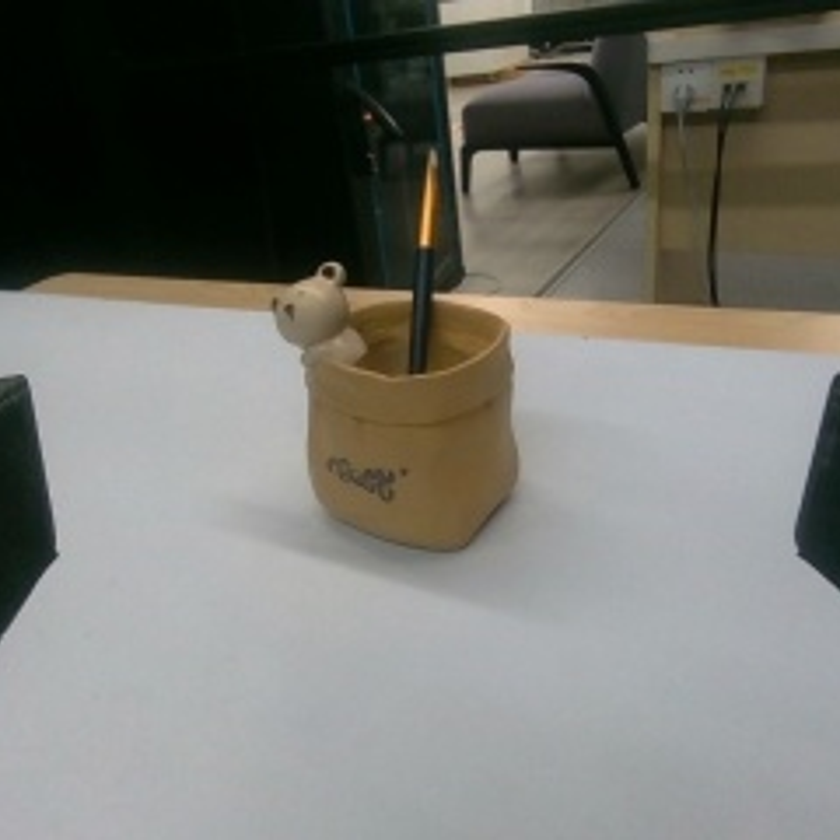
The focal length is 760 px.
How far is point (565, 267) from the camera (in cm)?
253.2
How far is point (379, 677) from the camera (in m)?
0.243
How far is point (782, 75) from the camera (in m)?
1.300
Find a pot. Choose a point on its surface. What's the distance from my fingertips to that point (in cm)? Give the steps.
Where the fingertips would meet: at (430, 464), depth ~ 11.2 cm
Pot: at (411, 449), depth ~ 27.0 cm
Forward = object depth - fingertip depth = 27.0 - 11.2 = 15.8 cm
Right of the fingertips ~ 0.6 cm
Down from the fingertips ~ 0.4 cm
Straight-line distance = sqrt(forward**2 + right**2 + down**2) = sqrt(15.8**2 + 0.6**2 + 0.4**2) = 15.8 cm
